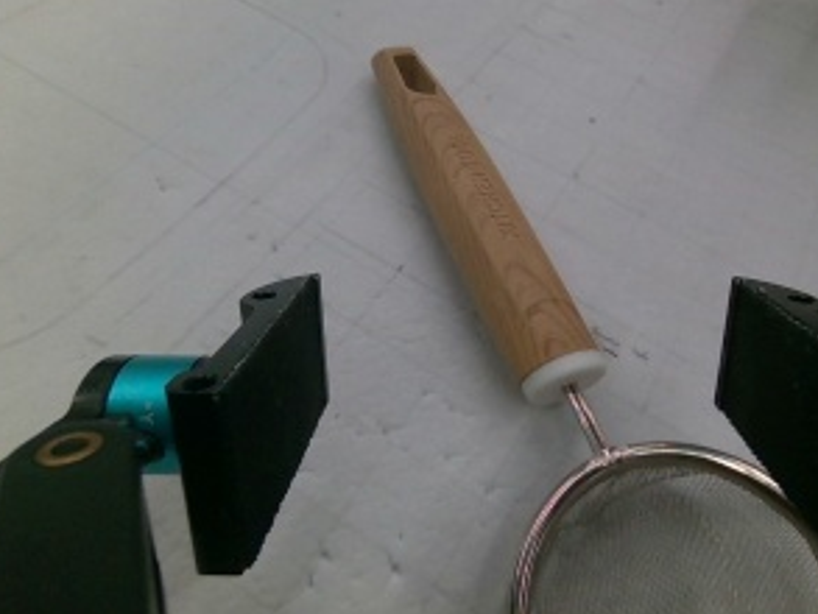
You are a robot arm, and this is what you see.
Query: Give me the width of the handle, please.
Result: 21 mm
Query: Depth of the bowl from the viewer?
Result: 131 mm
